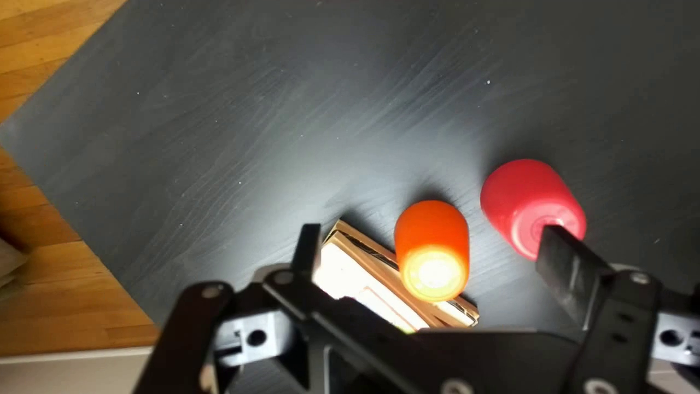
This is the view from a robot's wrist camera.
Measured across, the orange cup comes to 6.2 cm.
The span of the orange cup along its longest direction is 9.8 cm.
The z-distance from the camera to the orange cup is 34.4 cm.
